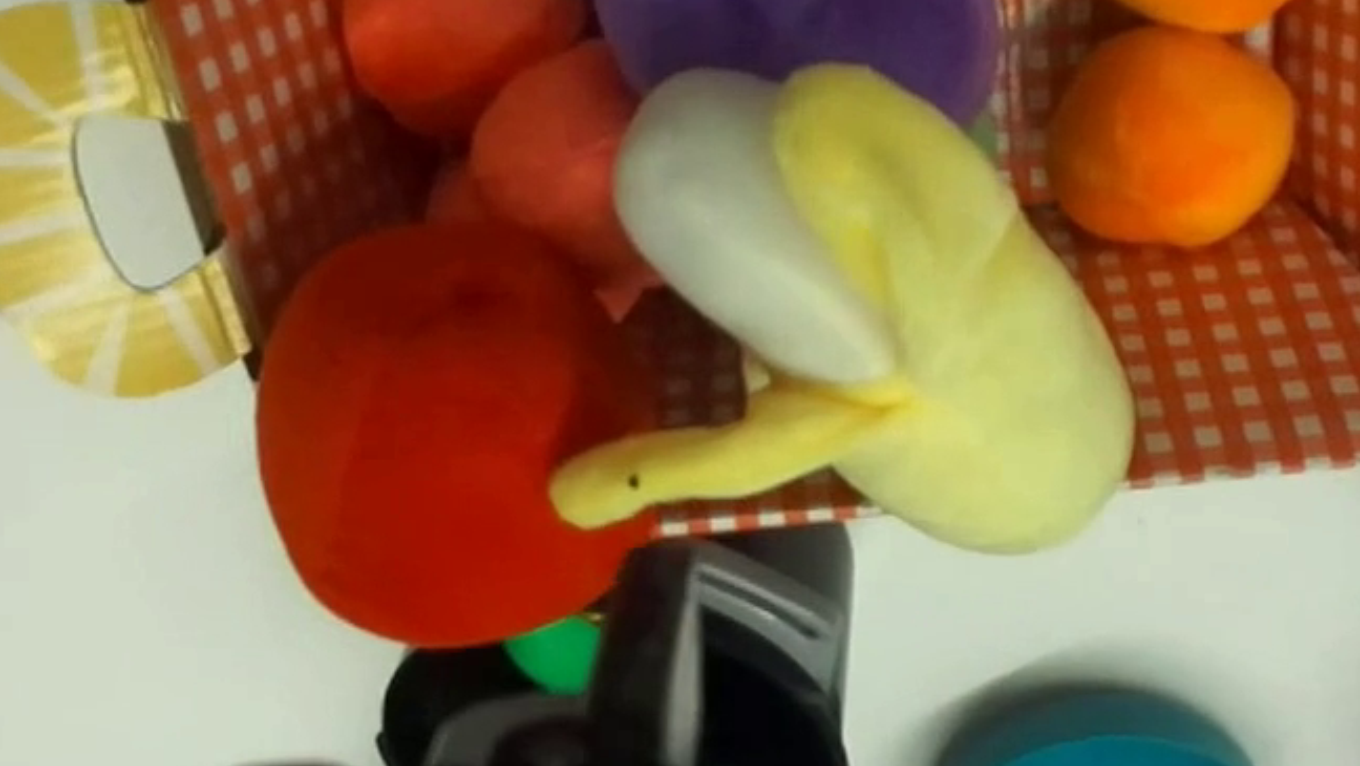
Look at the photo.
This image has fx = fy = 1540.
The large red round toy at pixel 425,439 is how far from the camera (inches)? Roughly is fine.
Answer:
In camera coordinates, the large red round toy at pixel 425,439 has a depth of 10 in.
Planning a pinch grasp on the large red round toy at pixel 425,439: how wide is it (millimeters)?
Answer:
Side to side, the width of the large red round toy at pixel 425,439 is about 72 mm.
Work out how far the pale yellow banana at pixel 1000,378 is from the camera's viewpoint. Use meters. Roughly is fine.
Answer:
The estimated depth of the pale yellow banana at pixel 1000,378 from the camera is 0.26 m.
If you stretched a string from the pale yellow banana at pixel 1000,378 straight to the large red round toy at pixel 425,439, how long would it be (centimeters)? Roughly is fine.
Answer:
The estimated distance from the large red round toy at pixel 425,439 to the pale yellow banana at pixel 1000,378 is 10 cm.
